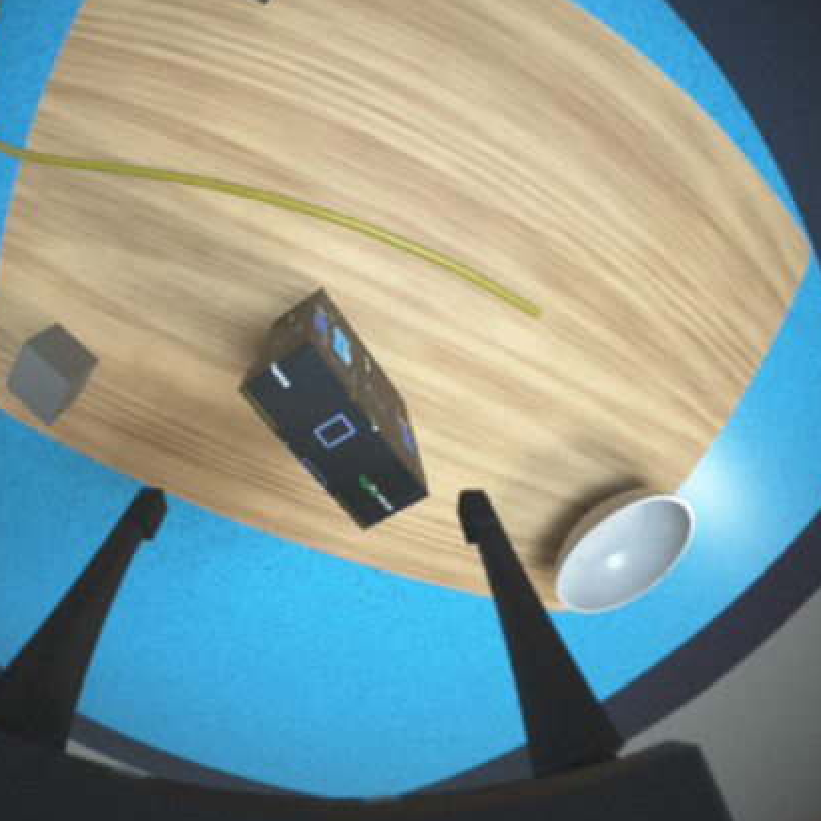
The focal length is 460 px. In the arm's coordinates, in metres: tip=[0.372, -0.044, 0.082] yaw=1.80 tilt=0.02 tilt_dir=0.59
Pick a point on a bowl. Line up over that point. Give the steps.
Bowl: at (623, 549)
Where the gripper would land: (312, 455)
Gap right in the image ≈ 0.230 m
Gap up in the image ≈ -0.156 m
Image right, in the arm's axes = (cos(yaw), sin(yaw)) = (cos(1.80), sin(1.80)) = (-0.227, 0.974)
Image up, in the arm's axes = (-sin(yaw), cos(yaw)) = (-0.974, -0.227)
Move = gap right * image right + gap up * image up = 0.230 * (-0.227, 0.974) + (-0.156) * (-0.974, -0.227) = (0.100, 0.259) m
New position = tip + move = (0.372, -0.044) + (0.100, 0.259) = (0.472, 0.215) m
Length of the move = sqrt(0.100^2 + 0.259^2) = 0.278 m
Lined up before moving (within 0.02 m)? 0.278 >= 0.02, so no
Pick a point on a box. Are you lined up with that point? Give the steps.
Box: at (336, 412)
Where the gripper would land: (312, 455)
Gap right in the image ≈ 0.009 m
Gap up in the image ≈ 0.016 m
Image right, in the arm's axes = (cos(yaw), sin(yaw)) = (cos(1.80), sin(1.80)) = (-0.227, 0.974)
Image up, in the arm's axes = (-sin(yaw), cos(yaw)) = (-0.974, -0.227)
Move = gap right * image right + gap up * image up = 0.009 * (-0.227, 0.974) + 0.016 * (-0.974, -0.227) = (-0.018, 0.005) m
New position = tip + move = (0.372, -0.044) + (-0.018, 0.005) = (0.354, -0.039) m
Length of the move = sqrt((-0.018)^2 + 0.005^2) = 0.019 m
Lined up (within 0.02 m)? 0.019 < 0.02, so yes
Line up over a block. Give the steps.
Block: at (51, 372)
Where the gripper would land: (312, 455)
Gap right in the image ≈ -0.142 m
Gap up in the image ≈ 0.014 m
Image right, in the arm's axes = (cos(yaw), sin(yaw)) = (cos(1.80), sin(1.80)) = (-0.227, 0.974)
Image up, in the arm's axes = (-sin(yaw), cos(yaw)) = (-0.974, -0.227)
Move = gap right * image right + gap up * image up = -0.142 * (-0.227, 0.974) + 0.014 * (-0.974, -0.227) = (0.019, -0.141) m
New position = tip + move = (0.372, -0.044) + (0.019, -0.141) = (0.391, -0.185) m
Length of the move = sqrt(0.019^2 + (-0.141)^2) = 0.142 m
Lined up before moving (within 0.02 m)? 0.142 >= 0.02, so no
